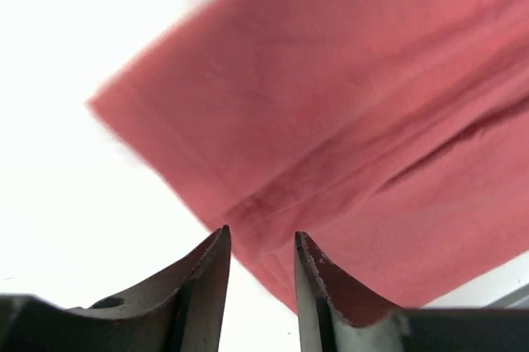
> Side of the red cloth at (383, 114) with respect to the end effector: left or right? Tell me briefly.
Right.
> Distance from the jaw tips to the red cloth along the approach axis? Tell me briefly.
It's 7.6 centimetres.
